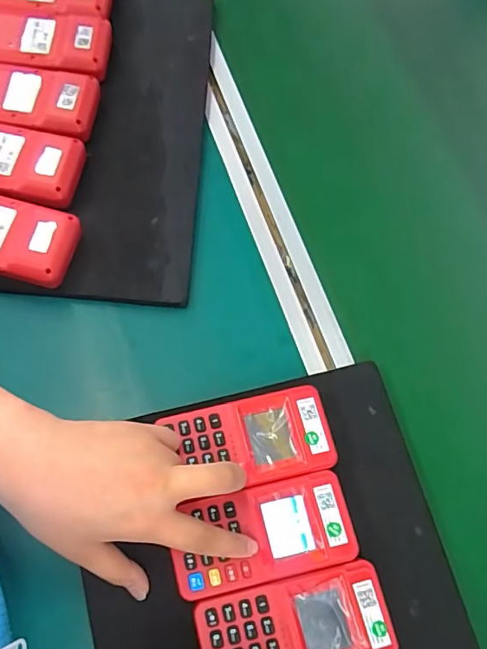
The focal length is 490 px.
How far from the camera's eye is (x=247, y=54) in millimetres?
538

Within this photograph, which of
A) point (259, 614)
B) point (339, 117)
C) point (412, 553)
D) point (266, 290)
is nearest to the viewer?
point (259, 614)

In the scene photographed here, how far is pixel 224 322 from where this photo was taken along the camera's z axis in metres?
0.405

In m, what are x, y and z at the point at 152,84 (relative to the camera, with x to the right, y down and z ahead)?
(-0.085, -0.215, 0.480)

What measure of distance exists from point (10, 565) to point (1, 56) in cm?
42.9

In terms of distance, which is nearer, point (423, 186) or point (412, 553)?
point (412, 553)

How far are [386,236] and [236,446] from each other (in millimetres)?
372

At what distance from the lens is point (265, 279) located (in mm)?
426

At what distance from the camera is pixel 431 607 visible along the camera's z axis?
32.3cm

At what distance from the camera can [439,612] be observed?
32.1cm

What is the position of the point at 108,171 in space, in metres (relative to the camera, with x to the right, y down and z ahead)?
(-0.117, -0.129, 0.439)

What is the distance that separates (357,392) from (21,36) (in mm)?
434

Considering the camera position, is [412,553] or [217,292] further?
[217,292]

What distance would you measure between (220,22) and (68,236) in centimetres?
30.3

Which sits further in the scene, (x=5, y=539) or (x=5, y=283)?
(x=5, y=283)

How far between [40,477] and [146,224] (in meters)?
0.239

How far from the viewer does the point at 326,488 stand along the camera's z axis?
32.9 cm

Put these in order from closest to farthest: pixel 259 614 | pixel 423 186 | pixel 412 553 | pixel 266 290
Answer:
1. pixel 259 614
2. pixel 412 553
3. pixel 266 290
4. pixel 423 186

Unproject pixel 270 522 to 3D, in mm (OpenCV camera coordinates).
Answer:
(18, 134, 319)

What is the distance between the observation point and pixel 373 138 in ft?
1.739

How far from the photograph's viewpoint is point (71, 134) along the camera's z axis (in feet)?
1.424

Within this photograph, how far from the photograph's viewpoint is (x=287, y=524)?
0.320m
